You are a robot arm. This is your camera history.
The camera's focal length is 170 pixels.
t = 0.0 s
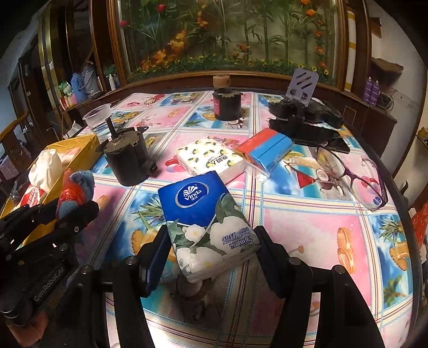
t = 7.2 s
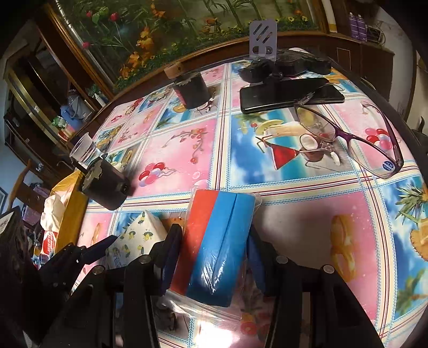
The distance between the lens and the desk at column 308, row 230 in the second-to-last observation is 14 cm.
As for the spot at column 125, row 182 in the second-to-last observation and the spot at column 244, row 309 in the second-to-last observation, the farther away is the spot at column 125, row 182 in the second-to-last observation.
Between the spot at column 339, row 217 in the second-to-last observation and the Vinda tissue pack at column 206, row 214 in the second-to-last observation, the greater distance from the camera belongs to the spot at column 339, row 217 in the second-to-last observation.
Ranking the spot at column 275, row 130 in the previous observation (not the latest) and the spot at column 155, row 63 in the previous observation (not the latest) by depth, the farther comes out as the spot at column 155, row 63 in the previous observation (not the latest).
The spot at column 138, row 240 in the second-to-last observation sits 15 cm from the camera.
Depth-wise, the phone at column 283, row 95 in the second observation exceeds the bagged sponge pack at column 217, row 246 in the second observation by 10 cm.
